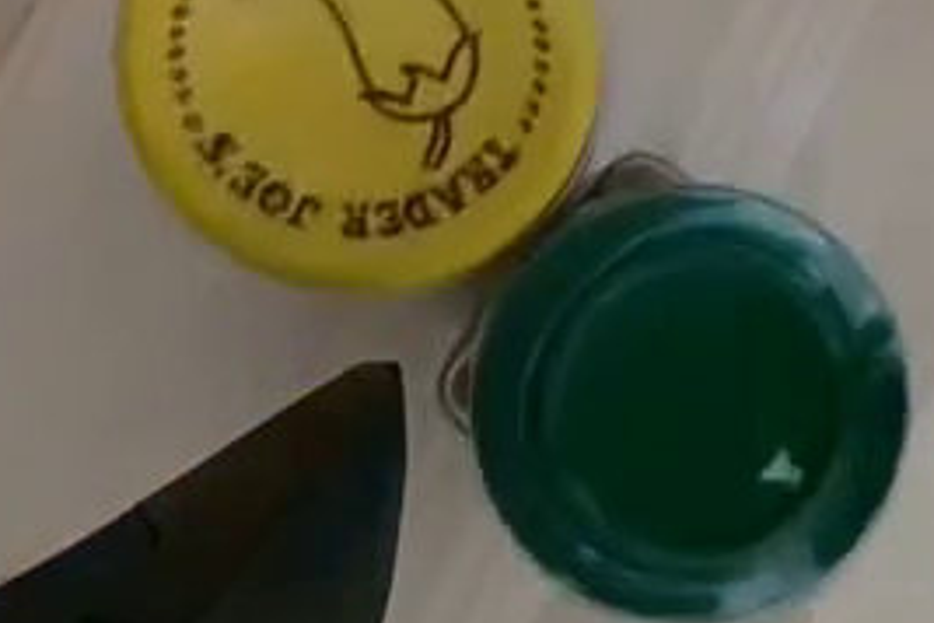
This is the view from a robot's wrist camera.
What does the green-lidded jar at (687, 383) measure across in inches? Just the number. 2
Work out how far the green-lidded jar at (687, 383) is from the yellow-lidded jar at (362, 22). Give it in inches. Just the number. 2
